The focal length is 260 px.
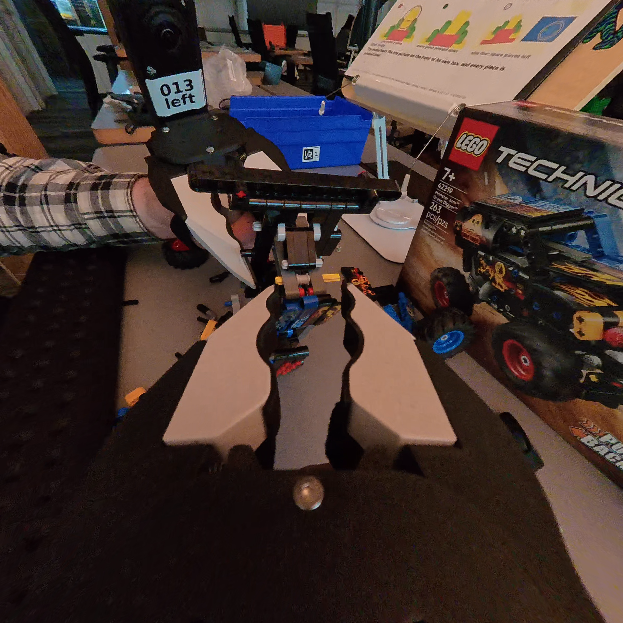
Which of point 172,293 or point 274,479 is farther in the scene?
point 172,293

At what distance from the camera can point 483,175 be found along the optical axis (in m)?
0.202

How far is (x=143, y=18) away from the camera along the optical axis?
14.5 cm

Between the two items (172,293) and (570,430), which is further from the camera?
(172,293)

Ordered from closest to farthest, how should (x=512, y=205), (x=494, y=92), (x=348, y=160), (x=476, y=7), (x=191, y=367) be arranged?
(x=191, y=367) → (x=512, y=205) → (x=494, y=92) → (x=476, y=7) → (x=348, y=160)

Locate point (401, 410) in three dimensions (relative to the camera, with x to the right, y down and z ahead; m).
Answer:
(0.024, 0.026, 0.069)

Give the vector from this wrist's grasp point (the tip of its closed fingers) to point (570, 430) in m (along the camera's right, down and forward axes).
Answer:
(0.209, 0.111, 0.059)

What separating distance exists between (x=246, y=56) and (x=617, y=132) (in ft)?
6.387

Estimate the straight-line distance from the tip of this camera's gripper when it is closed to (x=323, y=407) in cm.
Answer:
12.6

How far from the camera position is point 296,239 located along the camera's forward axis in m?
0.134

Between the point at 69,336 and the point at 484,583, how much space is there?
32.1 centimetres

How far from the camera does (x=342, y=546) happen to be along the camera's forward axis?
0.043 metres

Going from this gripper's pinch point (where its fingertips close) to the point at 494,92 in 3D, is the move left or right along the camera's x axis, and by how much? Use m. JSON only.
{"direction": "right", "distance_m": 0.174}

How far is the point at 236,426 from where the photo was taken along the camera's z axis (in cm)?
6.5

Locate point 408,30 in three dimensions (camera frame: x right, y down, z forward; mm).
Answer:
(128, -369, 344)

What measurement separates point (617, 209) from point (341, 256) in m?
0.268

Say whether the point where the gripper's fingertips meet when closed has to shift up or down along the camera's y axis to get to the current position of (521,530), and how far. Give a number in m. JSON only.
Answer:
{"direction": "down", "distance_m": 0.055}

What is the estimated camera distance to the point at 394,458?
64 mm

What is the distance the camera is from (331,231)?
0.145 m

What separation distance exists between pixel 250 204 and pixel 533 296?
0.714 ft

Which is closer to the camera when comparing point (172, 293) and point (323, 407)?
point (323, 407)

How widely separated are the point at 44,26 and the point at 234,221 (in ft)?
20.399

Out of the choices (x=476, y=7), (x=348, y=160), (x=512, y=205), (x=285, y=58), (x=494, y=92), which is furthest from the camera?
(x=285, y=58)

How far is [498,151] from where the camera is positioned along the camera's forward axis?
18.9cm

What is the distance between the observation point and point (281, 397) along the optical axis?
0.767 ft

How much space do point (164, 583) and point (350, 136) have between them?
0.700m

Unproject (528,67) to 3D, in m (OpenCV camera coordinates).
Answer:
(0.197, -0.222, 0.237)
